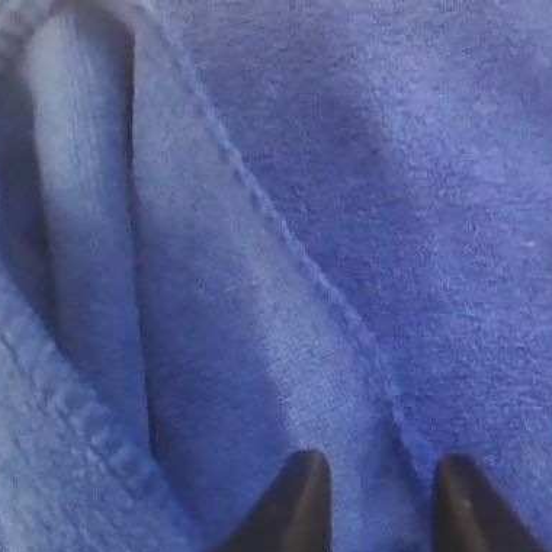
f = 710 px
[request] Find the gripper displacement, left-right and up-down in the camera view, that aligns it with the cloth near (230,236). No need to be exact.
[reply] Left: 29 millimetres, then up: 38 millimetres.
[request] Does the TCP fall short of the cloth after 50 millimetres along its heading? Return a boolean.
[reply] False
